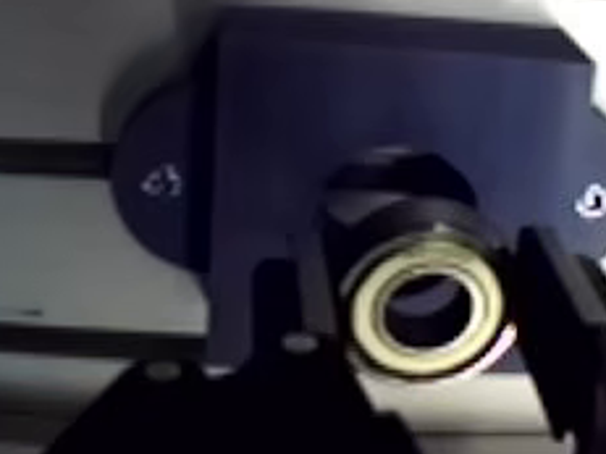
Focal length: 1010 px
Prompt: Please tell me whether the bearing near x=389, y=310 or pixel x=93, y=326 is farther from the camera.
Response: I'd go with pixel x=93, y=326.

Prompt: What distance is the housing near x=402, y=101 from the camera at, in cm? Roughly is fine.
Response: Depth: 19 cm.

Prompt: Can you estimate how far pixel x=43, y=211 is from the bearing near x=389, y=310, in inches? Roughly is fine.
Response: Roughly 4 in.

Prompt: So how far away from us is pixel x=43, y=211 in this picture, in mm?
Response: 228 mm, roughly.

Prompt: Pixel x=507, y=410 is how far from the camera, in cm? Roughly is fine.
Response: The camera is 26 cm from pixel x=507, y=410.

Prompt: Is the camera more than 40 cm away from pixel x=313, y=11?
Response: no

